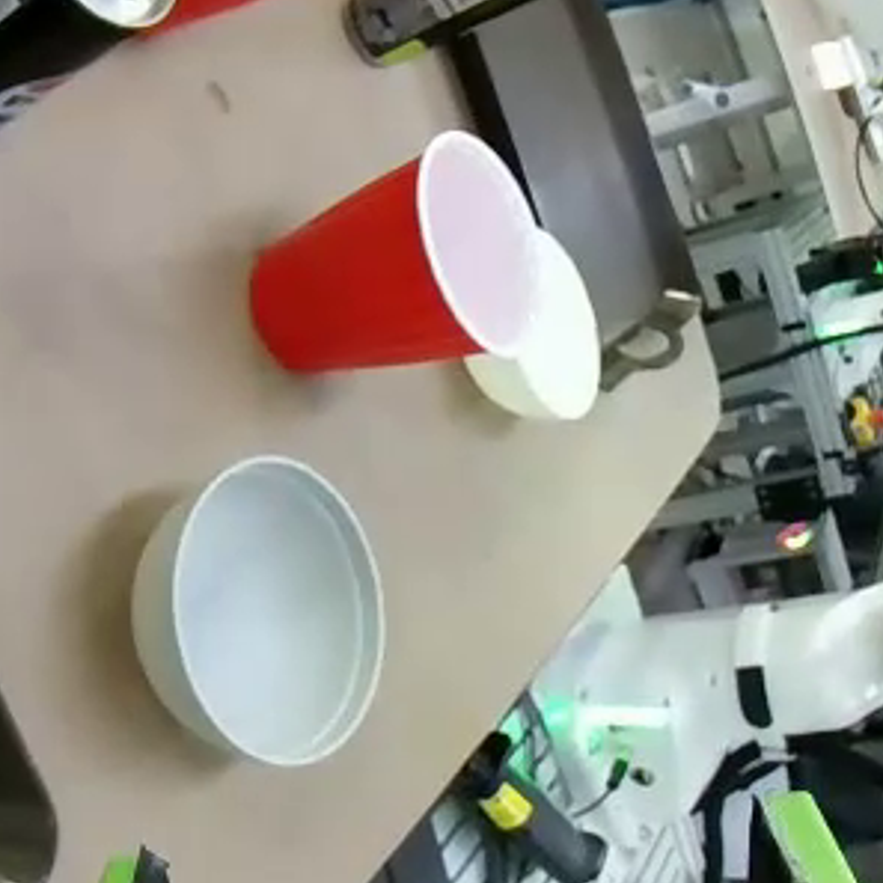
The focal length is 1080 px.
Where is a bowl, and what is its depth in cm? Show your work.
Position in the image: (260, 584)
Edge pixels: (257, 459), (257, 759)
Apparent size = 759 - 459 = 300 px
Physical size ~ 11.2 cm
Distance from the camera = focal length * physical size / apparent size = 1080 * 11.2 / 300 = 40.3 cm
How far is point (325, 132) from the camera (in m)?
0.545
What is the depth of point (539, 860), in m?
0.797
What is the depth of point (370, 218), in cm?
41.8
